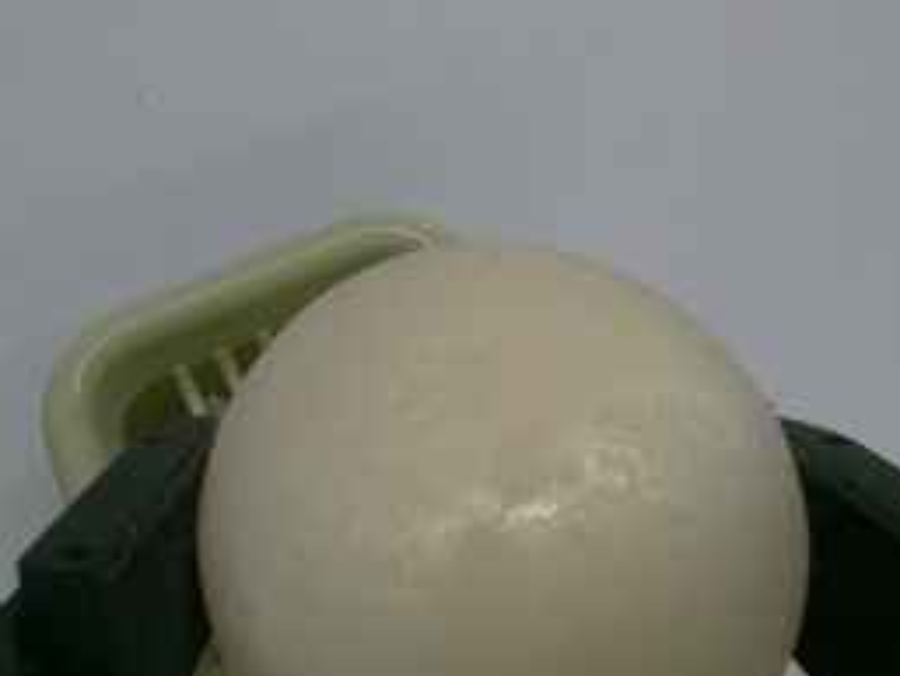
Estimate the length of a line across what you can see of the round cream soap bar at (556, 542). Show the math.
Actual size ≈ 6.0 cm
Edges: (201, 542), (803, 542)
Size in pixels = 803 - 201 = 602 px
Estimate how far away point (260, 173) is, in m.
0.193
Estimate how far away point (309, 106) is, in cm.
20.3
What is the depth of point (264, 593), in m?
0.071
